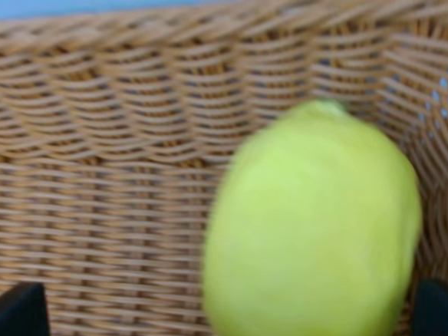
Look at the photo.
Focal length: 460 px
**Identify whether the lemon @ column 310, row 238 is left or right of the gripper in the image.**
The answer is right.

